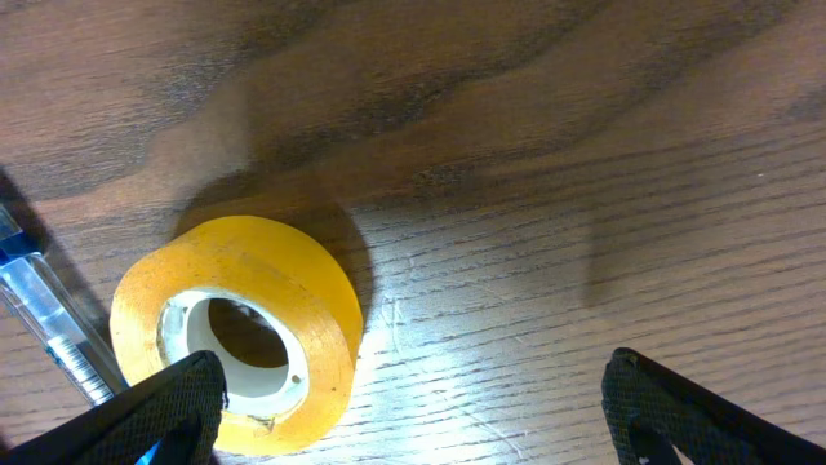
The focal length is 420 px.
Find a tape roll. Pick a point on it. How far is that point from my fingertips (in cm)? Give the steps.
Where the fingertips would meet: pixel (408, 384), depth ≈ 9.5 cm
Tape roll: pixel (248, 260), depth ≈ 8.2 cm
Forward = object depth − fingertip depth = 8.2 − 9.5 = -1.3 cm
Right of the fingertips ≈ -3.1 cm
Down from the fingertips ≈ -2.9 cm
Straight-line distance = √(forward² + right² + down²) = √((-1.3)² + (-3.1)² + (-2.9)²) = 4.4 cm
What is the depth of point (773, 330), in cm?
10.9
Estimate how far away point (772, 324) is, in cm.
10.9
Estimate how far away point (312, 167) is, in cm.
9.6
